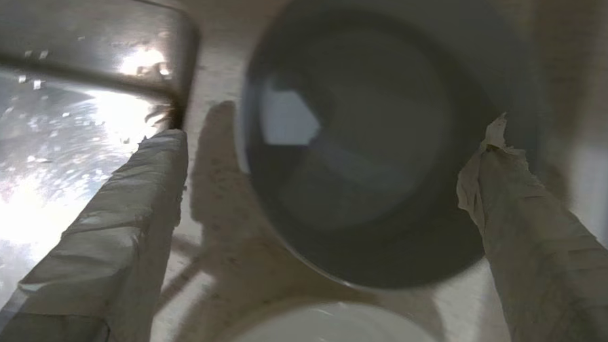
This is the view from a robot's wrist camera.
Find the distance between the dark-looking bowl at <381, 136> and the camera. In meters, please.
about 0.22 meters
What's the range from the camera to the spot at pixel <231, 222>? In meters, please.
about 0.20 meters
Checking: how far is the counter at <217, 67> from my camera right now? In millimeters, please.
about 202 millimeters
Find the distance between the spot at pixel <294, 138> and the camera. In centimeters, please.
about 21 centimeters
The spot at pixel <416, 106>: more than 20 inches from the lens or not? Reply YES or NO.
NO
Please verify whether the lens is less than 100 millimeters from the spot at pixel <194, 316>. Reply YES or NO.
NO
